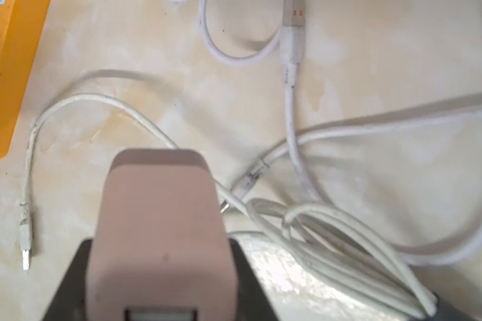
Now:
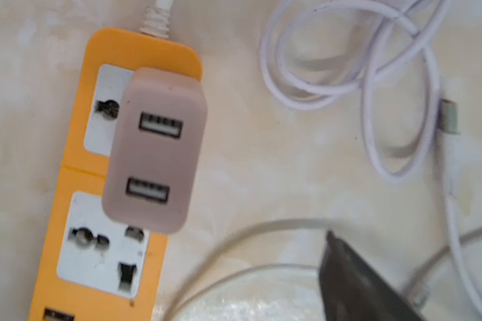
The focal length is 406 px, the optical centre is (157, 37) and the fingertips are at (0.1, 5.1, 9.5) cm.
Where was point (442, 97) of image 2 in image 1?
out of view
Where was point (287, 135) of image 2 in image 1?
[171, 23]
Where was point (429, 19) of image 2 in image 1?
out of view
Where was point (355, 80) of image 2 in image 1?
out of view
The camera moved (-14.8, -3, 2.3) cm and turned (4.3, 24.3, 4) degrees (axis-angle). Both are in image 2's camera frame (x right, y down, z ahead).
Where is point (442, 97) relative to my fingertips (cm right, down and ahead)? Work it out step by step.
In image 1: out of view, so can't triangulate
Estimated depth: about 18.6 cm
Right of the camera: about 13.1 cm
Down from the camera: about 2.6 cm
From the fingertips = (right, down, depth) - fingertips = (13.1, 2.6, 18.6) - (0.1, 5.1, 9.5) = (13.0, -2.5, 9.1) cm
Between the fingers? no
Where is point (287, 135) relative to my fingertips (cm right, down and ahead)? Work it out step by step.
In image 1: (171, 23)
Lens distortion: small
With the camera's turn undone = (171, 23) rotated by (-4.3, -24.3, -4) degrees = (-10, 59)
Parallax in x = -10 - 287 = -297 px
Pixels from centre = -10 - 157 = -167 px
Depth = (focal length * move right - pixels from centre * move ahead) / parallax = (406 * (-14.8) - (-167) * 2.3) / (-297) = (-6008.8 - (-384.1)) / (-297) = -5624.7 / (-297) = 18.9 cm
Right of the camera: about 6.1 cm
Down from the camera: about 4.3 cm
From the fingertips = (right, down, depth) - fingertips = (6.1, 4.3, 18.9) - (0.1, 5.1, 9.5) = (6.0, -0.8, 9.4) cm
Between the fingers? no
